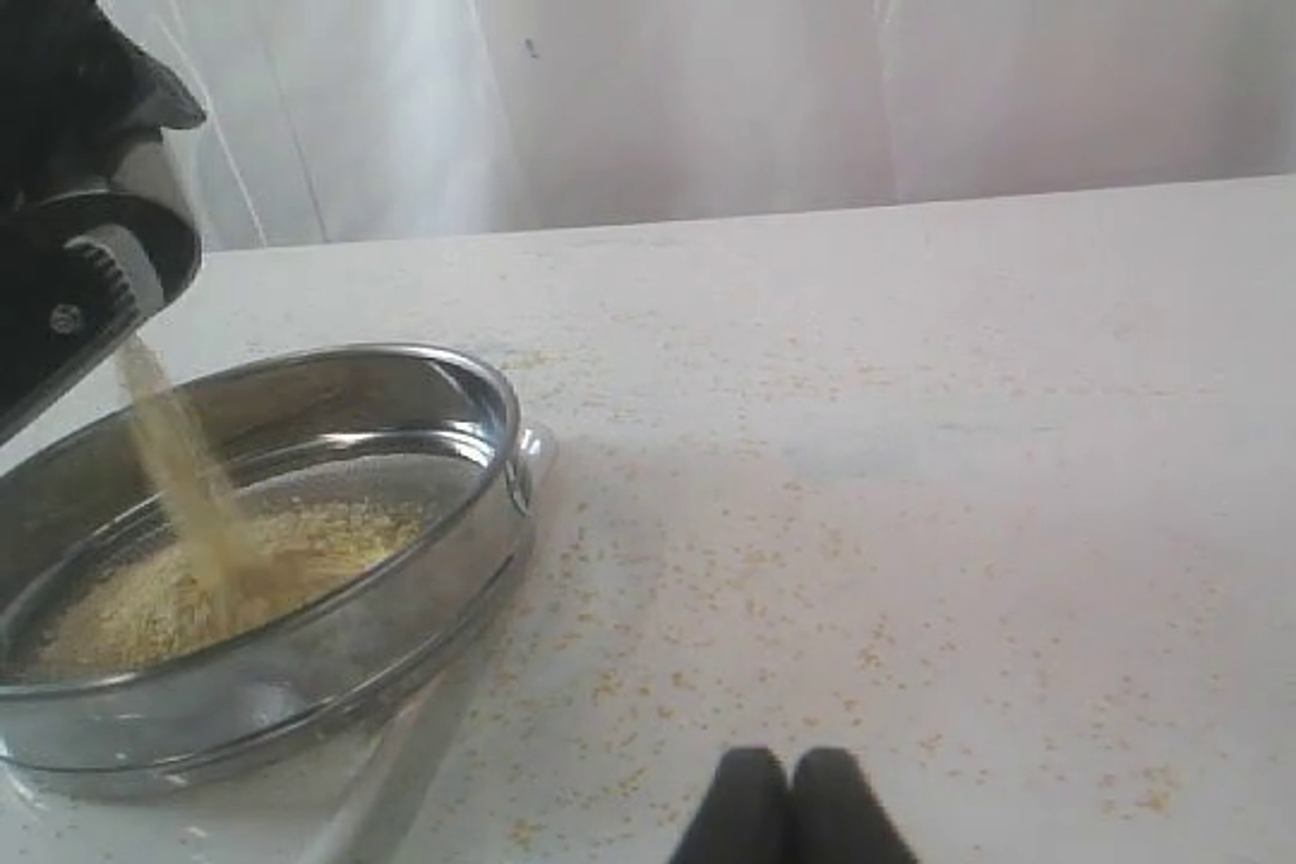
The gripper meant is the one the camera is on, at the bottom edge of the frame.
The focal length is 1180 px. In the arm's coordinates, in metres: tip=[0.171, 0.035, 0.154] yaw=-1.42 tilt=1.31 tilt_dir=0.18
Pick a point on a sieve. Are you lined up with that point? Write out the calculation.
Sieve: at (459, 514)
Spot straight below the gripper: below the image
Offset right in the image ≈ -0.106 m
Offset up in the image ≈ 0.226 m
Image right, in the arm's axes = (cos(yaw), sin(yaw)) = (cos(-1.42), sin(-1.42)) = (0.150, -0.989)
Image up, in the arm's axes = (-sin(yaw), cos(yaw)) = (0.989, 0.150)
Move = offset right × image right + offset up × image up = -0.106 × (0.150, -0.989) + 0.226 × (0.989, 0.150) = (0.208, 0.139) m
Goal = tip + move = (0.171, 0.035) + (0.208, 0.139) = (0.379, 0.174) m
Length of the move = √(0.208² + 0.139²) = 0.250 m
Lined up (within 0.02 m)? 0.250 ≥ 0.02, so no
